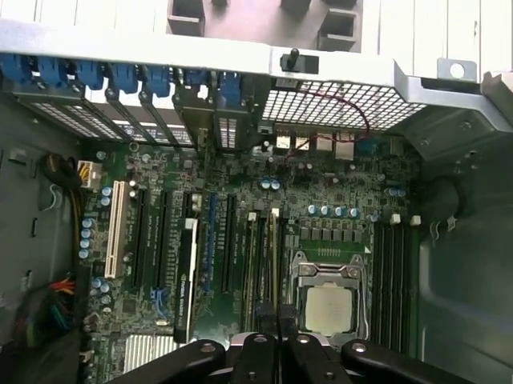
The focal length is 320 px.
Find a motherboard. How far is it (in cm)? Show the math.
Location: (157, 272)
Edge pixels: (80, 263), (374, 257)
Span in pixels = sqrt((374 - 80)**2 + (263 - 257)**2) = 294 px
Real span ~ 27.3 cm
Depth = focal length * real span / span in pixels = 320 * 27.3 / 294 = 29.7 cm
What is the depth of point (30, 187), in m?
0.225
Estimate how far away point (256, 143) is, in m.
0.306
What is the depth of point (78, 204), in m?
0.283
